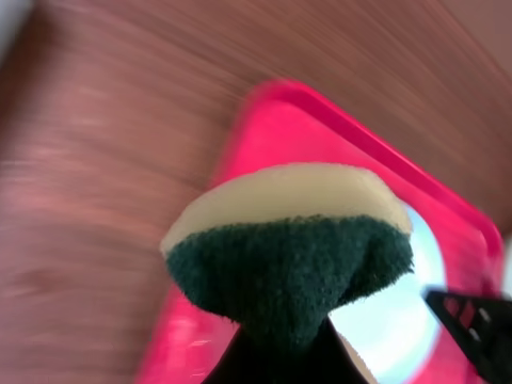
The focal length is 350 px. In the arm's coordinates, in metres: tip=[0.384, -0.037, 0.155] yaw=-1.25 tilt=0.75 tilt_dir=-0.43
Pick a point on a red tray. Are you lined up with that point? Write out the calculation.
Red tray: pixel (293, 128)
Going straight down, the gripper lands at: (156, 254)
Error right in the image: about 0.110 m
Error up in the image: about 0.102 m
Image right, in the arm's axes = (cos(yaw), sin(yaw)) = (cos(-1.25), sin(-1.25)) = (0.315, -0.949)
Image up, in the arm's axes = (-sin(yaw), cos(yaw)) = (0.949, 0.315)
Move = error right * image right + error up * image up = 0.110 * (0.315, -0.949) + 0.102 * (0.949, 0.315) = (0.131, -0.072) m
Target = tip + move = (0.384, -0.037) + (0.131, -0.072) = (0.515, -0.109) m
Length of the move = sqrt(0.131^2 + (-0.072)^2) = 0.149 m
Lined up (within 0.02 m)? 0.149 >= 0.02, so no
